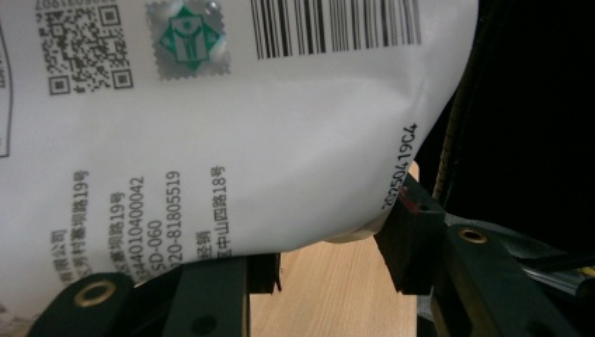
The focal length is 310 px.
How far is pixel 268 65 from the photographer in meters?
0.061

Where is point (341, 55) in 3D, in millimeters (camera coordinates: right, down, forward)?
(9, -23, 61)

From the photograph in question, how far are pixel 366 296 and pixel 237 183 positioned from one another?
0.601 ft

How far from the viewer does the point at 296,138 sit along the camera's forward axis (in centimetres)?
6.2

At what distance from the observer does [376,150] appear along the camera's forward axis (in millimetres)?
64

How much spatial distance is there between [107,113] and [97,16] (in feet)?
0.059

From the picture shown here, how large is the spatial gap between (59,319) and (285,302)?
6.55 inches

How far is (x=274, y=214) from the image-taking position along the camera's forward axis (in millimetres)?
62

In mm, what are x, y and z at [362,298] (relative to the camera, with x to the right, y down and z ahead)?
(45, 90, 210)

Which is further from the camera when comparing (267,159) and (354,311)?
(354,311)

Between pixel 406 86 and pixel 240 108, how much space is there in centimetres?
3.4

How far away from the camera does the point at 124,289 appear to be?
0.056 meters

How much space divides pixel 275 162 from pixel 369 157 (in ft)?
0.065

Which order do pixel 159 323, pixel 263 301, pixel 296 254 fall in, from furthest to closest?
pixel 296 254
pixel 263 301
pixel 159 323

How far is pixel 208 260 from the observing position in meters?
0.063

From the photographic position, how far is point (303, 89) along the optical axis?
0.062 meters

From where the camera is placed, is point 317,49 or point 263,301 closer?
point 317,49

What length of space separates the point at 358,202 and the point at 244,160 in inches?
1.04

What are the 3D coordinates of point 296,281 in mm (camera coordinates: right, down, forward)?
(-1, 80, 215)

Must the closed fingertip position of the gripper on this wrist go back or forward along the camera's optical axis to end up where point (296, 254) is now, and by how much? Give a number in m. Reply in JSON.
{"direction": "forward", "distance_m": 0.122}

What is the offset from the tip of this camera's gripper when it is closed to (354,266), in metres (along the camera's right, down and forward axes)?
(0.034, 0.067, 0.119)

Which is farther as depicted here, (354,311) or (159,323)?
(354,311)

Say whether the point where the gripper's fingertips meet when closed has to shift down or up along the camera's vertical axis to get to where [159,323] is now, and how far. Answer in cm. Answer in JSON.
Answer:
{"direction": "down", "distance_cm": 2.2}

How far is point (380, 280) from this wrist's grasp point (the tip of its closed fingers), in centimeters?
14.4

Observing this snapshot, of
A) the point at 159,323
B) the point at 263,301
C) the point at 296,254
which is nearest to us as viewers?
the point at 159,323

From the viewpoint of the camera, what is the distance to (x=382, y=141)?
2.50 inches

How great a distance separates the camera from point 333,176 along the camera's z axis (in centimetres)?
6.3
